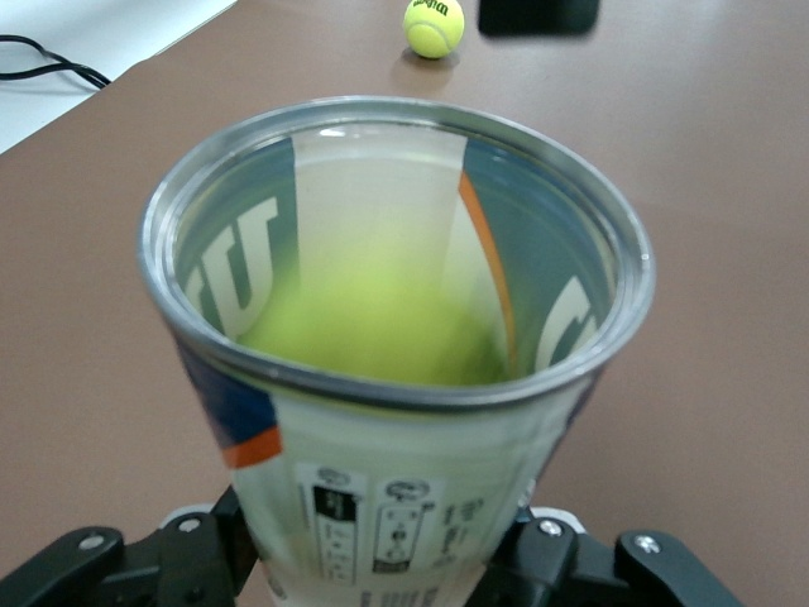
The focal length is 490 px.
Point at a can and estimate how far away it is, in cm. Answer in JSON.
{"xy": [378, 486], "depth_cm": 7.6}
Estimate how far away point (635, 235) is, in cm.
10.1
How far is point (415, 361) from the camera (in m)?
0.167
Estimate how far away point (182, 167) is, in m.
0.101
